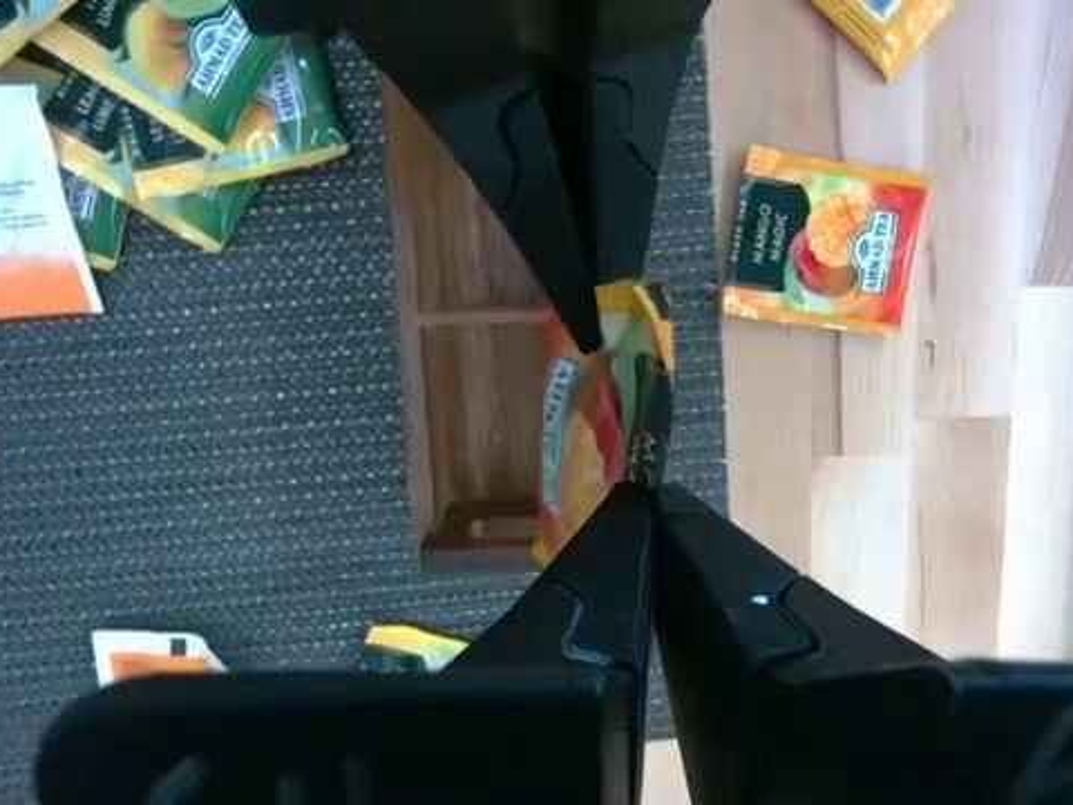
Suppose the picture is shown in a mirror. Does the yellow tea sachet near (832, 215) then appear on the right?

No

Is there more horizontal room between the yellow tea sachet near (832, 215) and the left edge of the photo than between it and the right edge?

Yes

